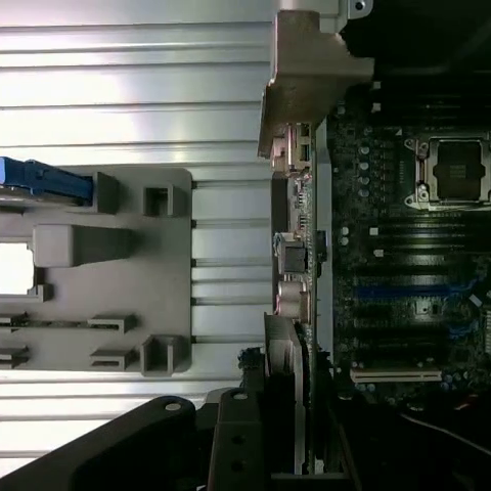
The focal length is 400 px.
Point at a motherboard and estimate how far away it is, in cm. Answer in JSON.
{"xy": [462, 173], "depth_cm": 38.7}
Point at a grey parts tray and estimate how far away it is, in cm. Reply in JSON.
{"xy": [85, 286], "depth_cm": 40.8}
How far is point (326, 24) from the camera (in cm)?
24.0
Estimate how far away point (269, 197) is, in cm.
40.6
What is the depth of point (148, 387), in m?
0.418
